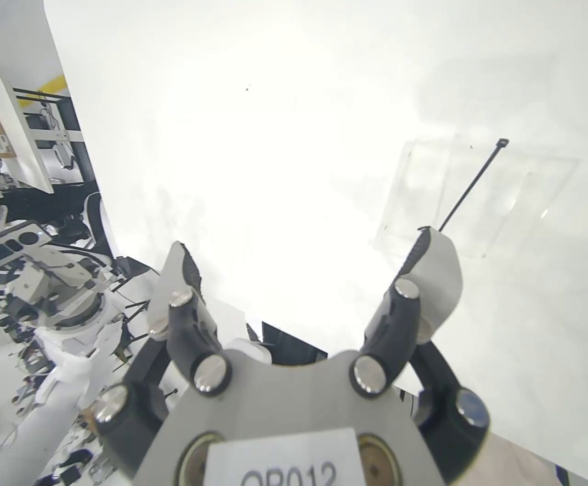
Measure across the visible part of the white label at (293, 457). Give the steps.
Actual span ~ 3.3 cm
Opposite edges: (207, 457), (359, 457)
Span in the image = 359 - 207 = 152 px
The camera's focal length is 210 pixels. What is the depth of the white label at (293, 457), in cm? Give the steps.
Distance from the camera = focal length * actual span / span in the image = 210 * 3.3 / 152 = 4.6 cm
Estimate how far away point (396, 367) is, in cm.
6.3
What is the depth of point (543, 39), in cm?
13.3
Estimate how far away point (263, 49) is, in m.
0.223
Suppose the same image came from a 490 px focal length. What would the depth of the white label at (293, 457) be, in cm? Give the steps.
Distance from the camera = focal length * actual span / span in the image = 490 * 3.3 / 152 = 10.6 cm
